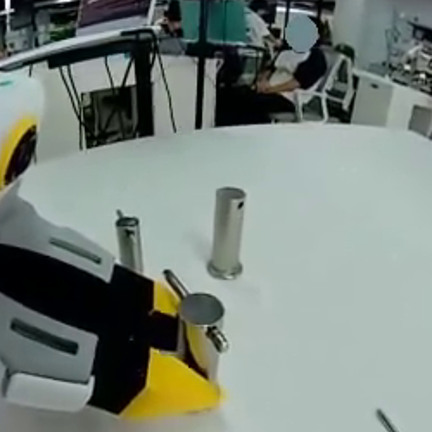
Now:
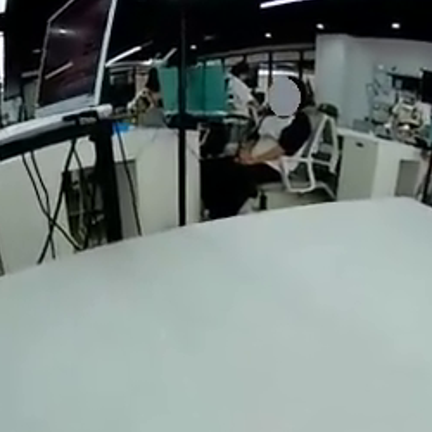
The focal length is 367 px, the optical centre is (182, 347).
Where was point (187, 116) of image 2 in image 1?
[208, 45]
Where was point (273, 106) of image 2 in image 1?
[290, 41]
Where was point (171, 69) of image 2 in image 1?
[193, 1]
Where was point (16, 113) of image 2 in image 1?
[23, 41]
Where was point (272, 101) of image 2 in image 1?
[288, 36]
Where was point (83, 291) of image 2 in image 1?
[144, 163]
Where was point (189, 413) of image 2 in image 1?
[244, 232]
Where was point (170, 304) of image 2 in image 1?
[218, 174]
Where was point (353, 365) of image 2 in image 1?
[360, 221]
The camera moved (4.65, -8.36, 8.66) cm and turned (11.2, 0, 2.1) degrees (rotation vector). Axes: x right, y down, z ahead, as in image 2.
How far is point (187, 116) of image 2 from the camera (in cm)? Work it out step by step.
Same point in image 1: (208, 45)
Lens distortion: too large to triangulate
Depth by eye ≈ 140.8 cm
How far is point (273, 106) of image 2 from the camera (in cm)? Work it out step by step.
Same point in image 1: (290, 41)
Lens distortion: too large to triangulate
Depth by eye ≈ 191.5 cm
